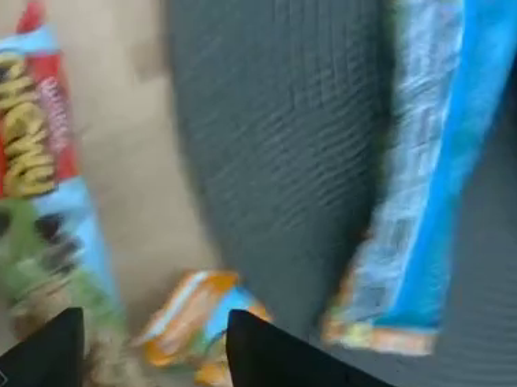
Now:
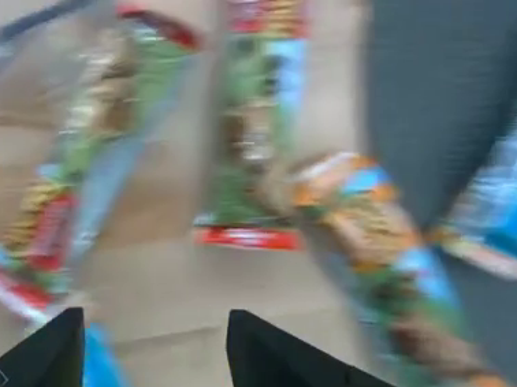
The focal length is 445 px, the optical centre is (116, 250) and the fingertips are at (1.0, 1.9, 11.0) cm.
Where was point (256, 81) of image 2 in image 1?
[34, 262]
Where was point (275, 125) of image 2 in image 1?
[88, 297]
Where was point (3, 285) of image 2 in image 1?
out of view
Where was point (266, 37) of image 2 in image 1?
[24, 195]
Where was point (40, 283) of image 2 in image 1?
out of view
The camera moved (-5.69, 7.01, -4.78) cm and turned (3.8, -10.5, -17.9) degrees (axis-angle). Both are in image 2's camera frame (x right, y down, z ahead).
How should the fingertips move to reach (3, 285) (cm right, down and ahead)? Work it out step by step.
In image 1: out of view, so can't triangulate
Estimated depth ≈ 17.5 cm
Right of the camera = (x − centre x) × depth / focal length = (3 − 116) × 17.5 / 445 = -4.4 cm
Down from the camera = (y − centre y) × depth / focal length = (285 − 250) × 17.5 / 445 = 1.4 cm
From the fingertips = (right, down, depth) − fingertips = (-4.4, 1.4, 17.5) − (1.0, 1.9, 11.0) = (-5.4, -0.5, 6.5) cm
Between the fingers? no
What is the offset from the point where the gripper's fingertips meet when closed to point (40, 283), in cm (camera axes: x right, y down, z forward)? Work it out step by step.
In image 1: out of view, so can't triangulate
Estimated depth ≈ 17.5 cm
Right of the camera = (x − centre x) × depth / focal length = (40 − 116) × 17.5 / 445 = -3.0 cm
Down from the camera = (y − centre y) × depth / focal length = (283 − 250) × 17.5 / 445 = 1.3 cm
From the fingertips = (right, down, depth) − fingertips = (-3.0, 1.3, 17.5) − (1.0, 1.9, 11.0) = (-4.0, -0.6, 6.5) cm
Between the fingers? no
